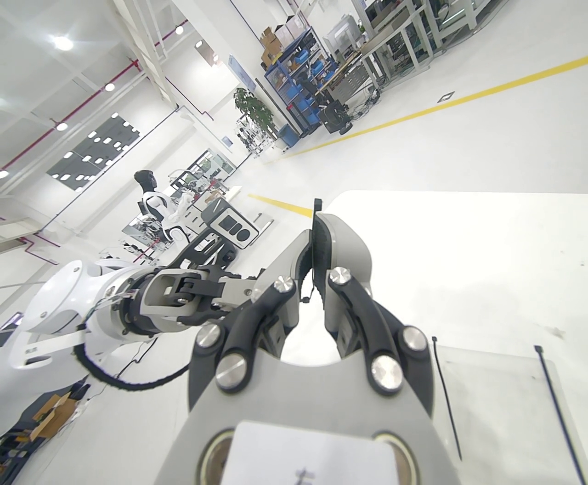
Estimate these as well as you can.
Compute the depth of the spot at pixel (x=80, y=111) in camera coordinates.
It's roughly 489 cm from the lens.
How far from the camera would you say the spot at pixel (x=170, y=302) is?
Looks like 19 cm.
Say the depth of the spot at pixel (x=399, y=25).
About 277 cm.
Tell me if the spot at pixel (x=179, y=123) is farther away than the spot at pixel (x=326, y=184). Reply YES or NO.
YES.
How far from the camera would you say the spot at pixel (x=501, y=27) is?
Roughly 222 cm.
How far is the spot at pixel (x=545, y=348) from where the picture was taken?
19 cm or so.
